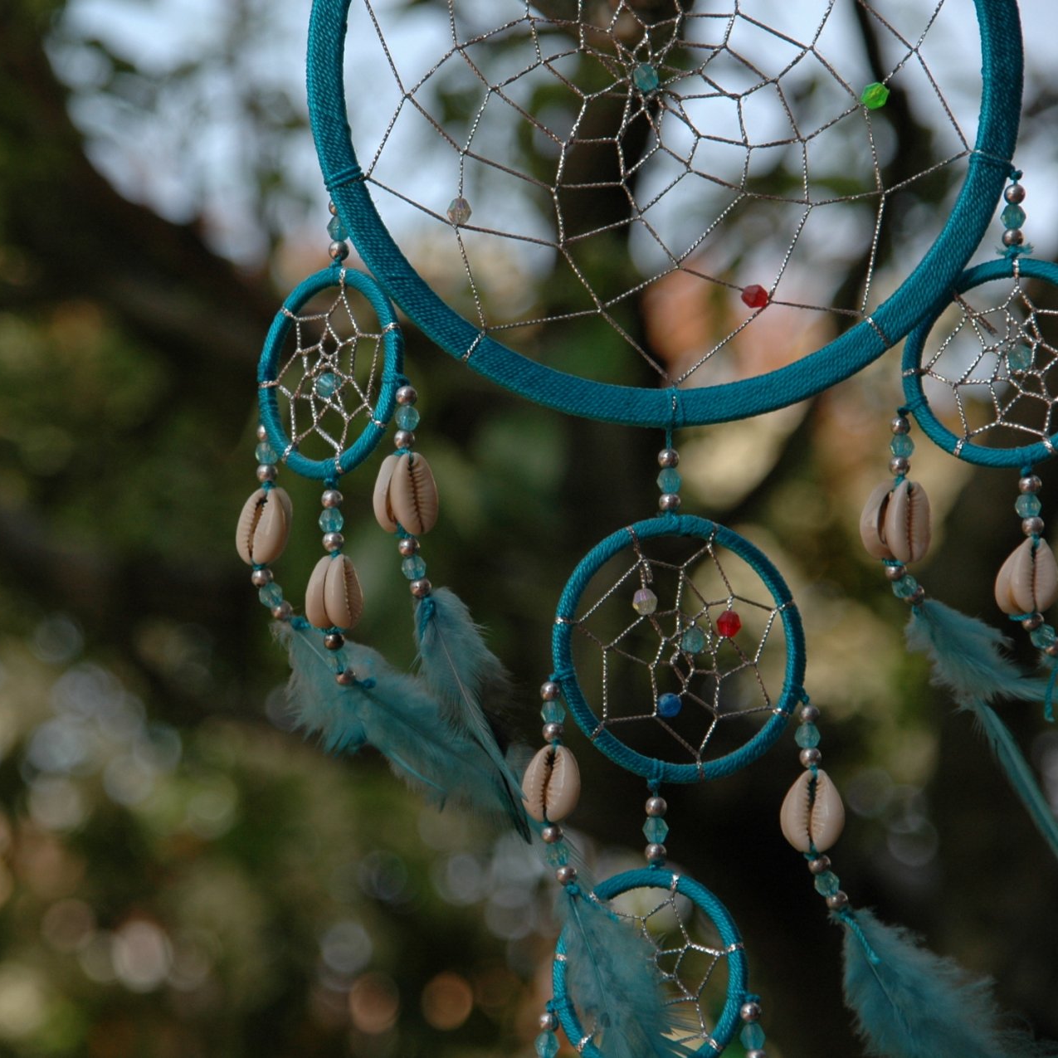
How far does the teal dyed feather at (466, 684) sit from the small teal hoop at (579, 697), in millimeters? 28 mm
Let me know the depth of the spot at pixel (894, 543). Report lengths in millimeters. 483 mm
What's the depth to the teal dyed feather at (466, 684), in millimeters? 505 mm
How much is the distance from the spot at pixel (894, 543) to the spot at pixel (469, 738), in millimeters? 112 mm
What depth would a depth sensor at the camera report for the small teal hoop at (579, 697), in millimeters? 498 mm
